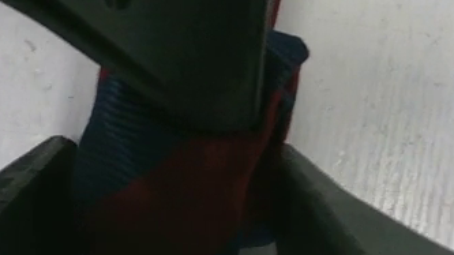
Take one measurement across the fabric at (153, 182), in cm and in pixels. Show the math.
Real size ≈ 4.3 cm
Edge pixels: (75, 167), (265, 205)
Size in the image = √((265 - 75)² + (205 - 167)²) = 194 px
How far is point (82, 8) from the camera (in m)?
0.09
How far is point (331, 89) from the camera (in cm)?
15.5
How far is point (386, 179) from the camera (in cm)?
15.1
